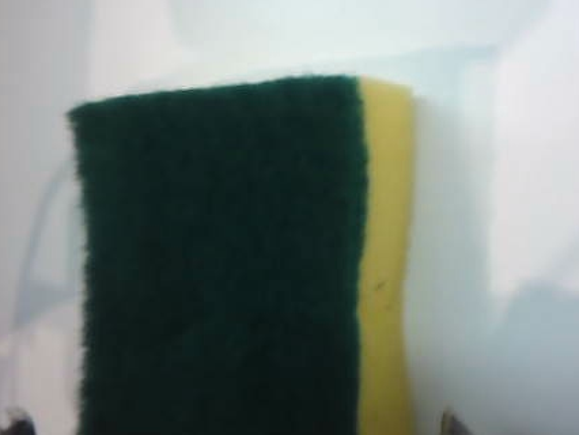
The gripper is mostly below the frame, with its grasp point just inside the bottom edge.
The Euclidean distance from the gripper fingertips to the sponge @ (222, 292) is 1.1 inches.
